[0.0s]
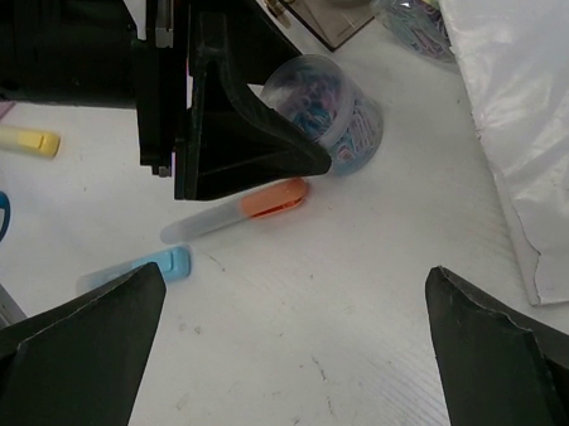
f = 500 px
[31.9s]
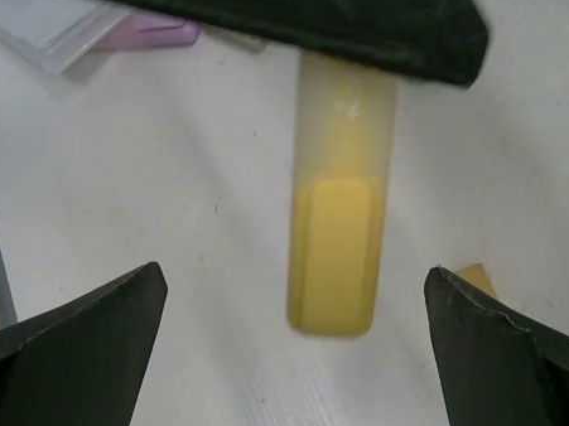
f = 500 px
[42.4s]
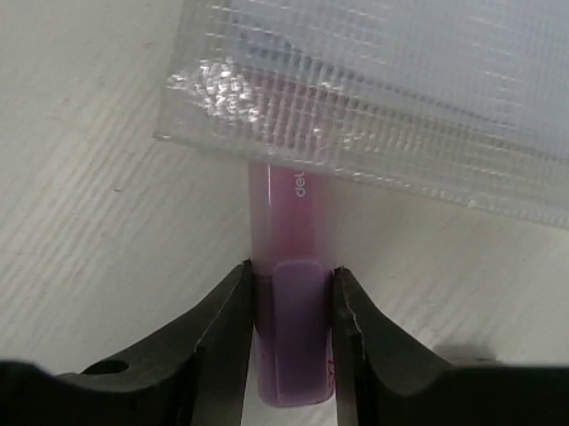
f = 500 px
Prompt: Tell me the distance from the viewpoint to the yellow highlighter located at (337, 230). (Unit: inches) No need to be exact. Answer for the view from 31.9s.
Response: Roughly 5 inches.

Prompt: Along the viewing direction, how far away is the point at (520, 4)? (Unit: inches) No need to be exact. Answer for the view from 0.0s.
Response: The point at (520, 4) sits about 9 inches away.

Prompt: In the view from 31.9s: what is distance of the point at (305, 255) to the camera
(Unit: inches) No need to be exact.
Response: It's roughly 5 inches from the lens.

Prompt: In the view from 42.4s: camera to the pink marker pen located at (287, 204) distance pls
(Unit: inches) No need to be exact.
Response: 5 inches from the camera.

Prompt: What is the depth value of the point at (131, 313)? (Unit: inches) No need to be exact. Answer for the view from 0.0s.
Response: Estimated at 5 inches.

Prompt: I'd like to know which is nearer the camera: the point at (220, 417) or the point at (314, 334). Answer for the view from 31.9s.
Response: Looks like the point at (314, 334).

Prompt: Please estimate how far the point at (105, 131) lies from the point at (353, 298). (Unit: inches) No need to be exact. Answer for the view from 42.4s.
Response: It comes to 3 inches.

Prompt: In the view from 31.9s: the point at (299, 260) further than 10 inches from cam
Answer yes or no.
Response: No.

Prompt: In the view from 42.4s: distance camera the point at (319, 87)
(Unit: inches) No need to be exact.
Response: The camera is 6 inches from the point at (319, 87).

